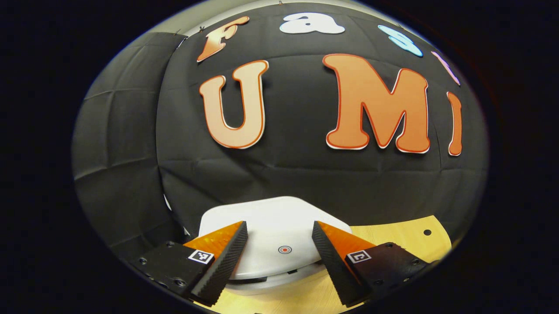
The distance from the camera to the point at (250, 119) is 403 mm.
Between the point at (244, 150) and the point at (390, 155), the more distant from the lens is the point at (244, 150).
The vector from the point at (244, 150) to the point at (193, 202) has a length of 479 mm.
